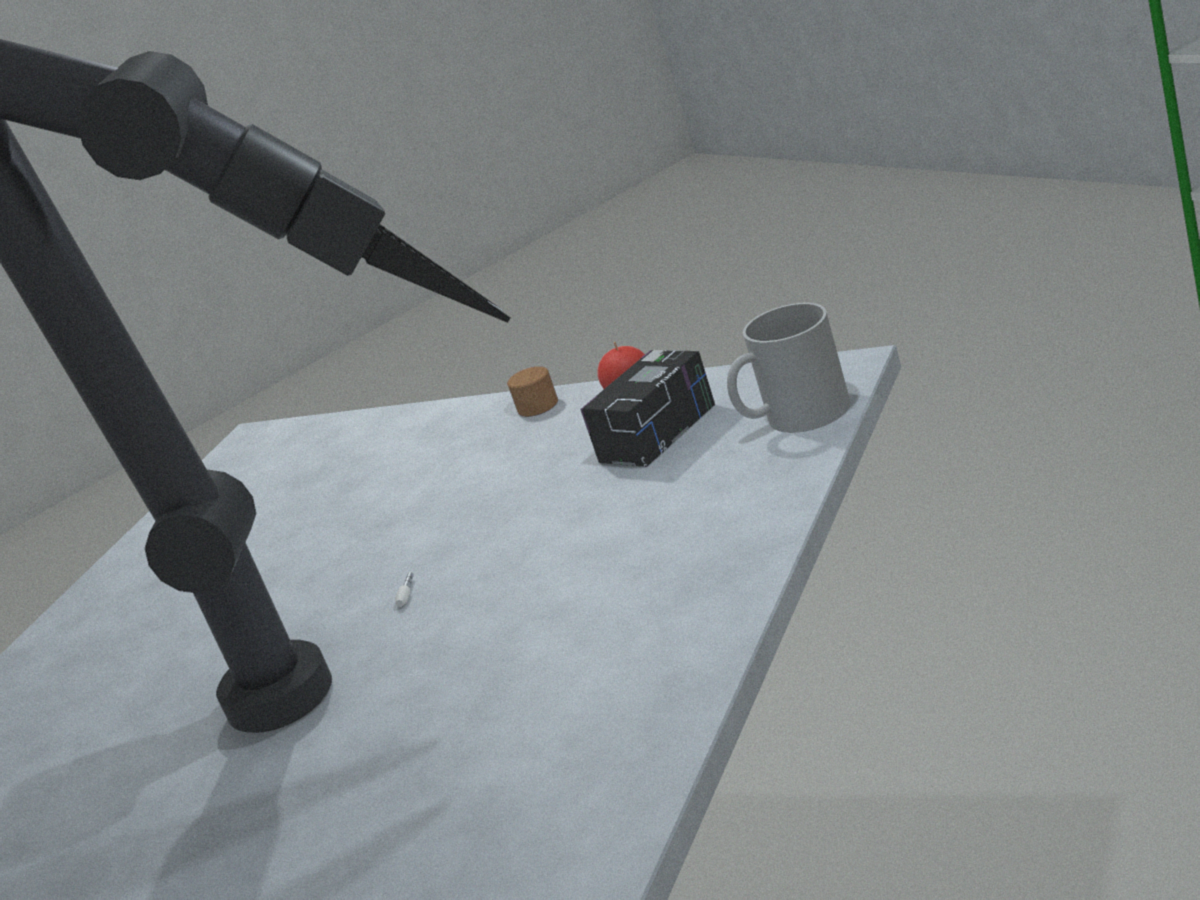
**So how far away from us is the plug @ (404, 591) in this picture? I need it in centimeters. Leave out the unit.**
166

**How far does the camera sit from the cylinder @ (532, 391)? I need it in centimeters. Leave out the unit.**
195

**distance camera the mug @ (792, 369)
I need it in centimeters. Leave out the unit.**
169

**What depth would a depth sensor at the camera report for the surface at (605, 437)? I need it in centimeters. Leave out the unit.**
177

**Which has the larger depth value, the surface at (233, 678) or the surface at (692, 381)?**
surface at (692, 381)

**Which is closer to the camera if you compare the box @ (648, 407) and the surface at (249, 853)?**
surface at (249, 853)

**Is the surface at (889, 490) more in the foreground than the surface at (663, 366)?**
No.

**Could you estimate how far the surface at (733, 383) is from the camera? I need it in centimeters. Leave out the unit.**
171

